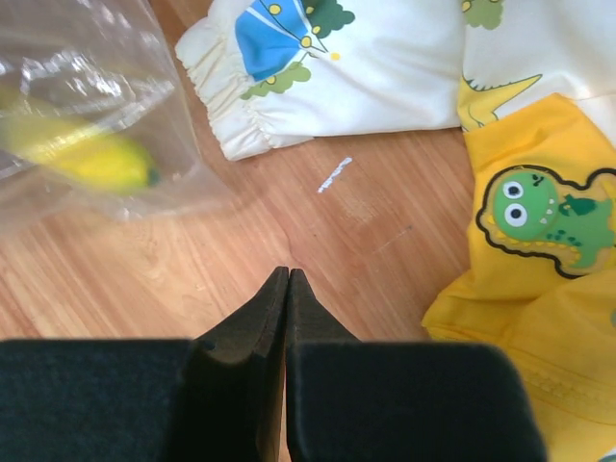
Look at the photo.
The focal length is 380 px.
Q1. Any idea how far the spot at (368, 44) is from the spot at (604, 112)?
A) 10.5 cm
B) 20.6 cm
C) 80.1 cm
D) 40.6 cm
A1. A

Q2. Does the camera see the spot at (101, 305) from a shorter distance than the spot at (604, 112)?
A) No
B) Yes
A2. A

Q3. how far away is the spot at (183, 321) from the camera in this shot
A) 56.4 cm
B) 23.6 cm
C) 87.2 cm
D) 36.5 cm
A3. B

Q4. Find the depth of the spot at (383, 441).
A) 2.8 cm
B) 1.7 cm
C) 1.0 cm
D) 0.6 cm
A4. A

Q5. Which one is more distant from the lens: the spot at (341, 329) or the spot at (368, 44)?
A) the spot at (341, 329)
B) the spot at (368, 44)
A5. B

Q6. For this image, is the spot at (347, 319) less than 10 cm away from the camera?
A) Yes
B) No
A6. B

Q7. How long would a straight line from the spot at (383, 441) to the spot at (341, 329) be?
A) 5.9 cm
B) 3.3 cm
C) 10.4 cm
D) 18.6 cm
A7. A

